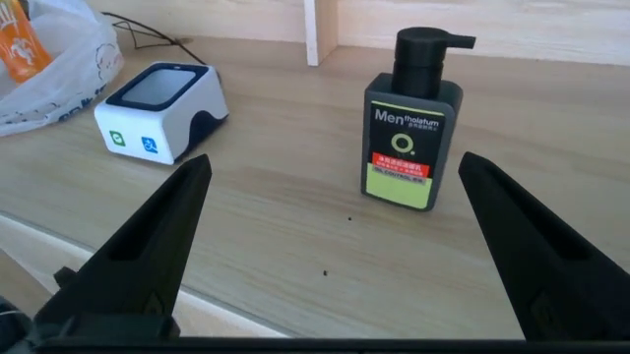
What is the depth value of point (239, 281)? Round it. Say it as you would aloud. twenty-two centimetres
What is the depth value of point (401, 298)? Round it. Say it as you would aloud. twenty-one centimetres
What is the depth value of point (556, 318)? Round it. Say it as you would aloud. seven centimetres
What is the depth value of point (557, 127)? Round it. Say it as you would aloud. thirty-five centimetres
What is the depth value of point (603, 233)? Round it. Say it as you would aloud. twenty-four centimetres
